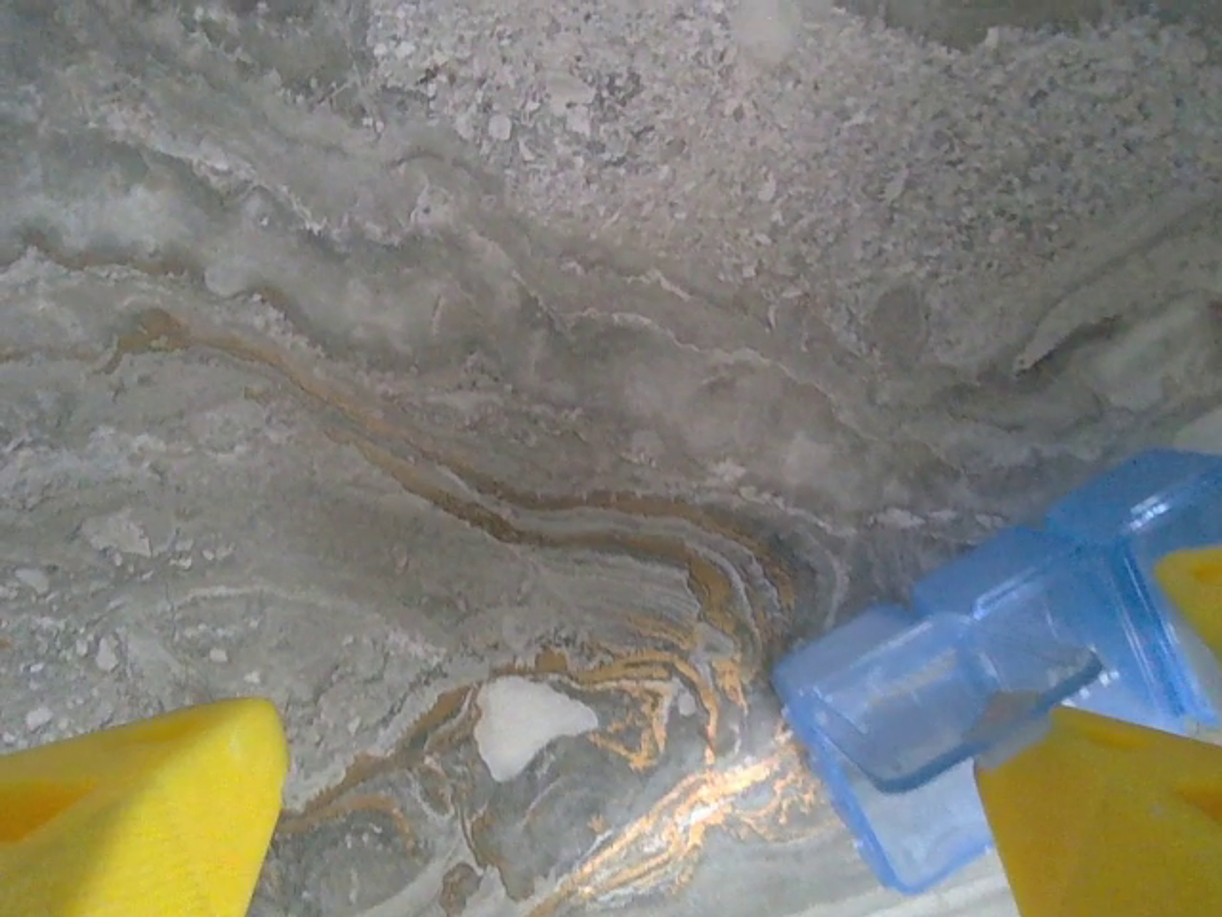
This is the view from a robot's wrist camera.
[request] The small white fleck is how far from the camera? A rough figure will do. Don't use digits.
[reply] one hundred thirty-four millimetres
[request] Would the small white fleck go between two walls 40 millimetres apart?
[reply] yep
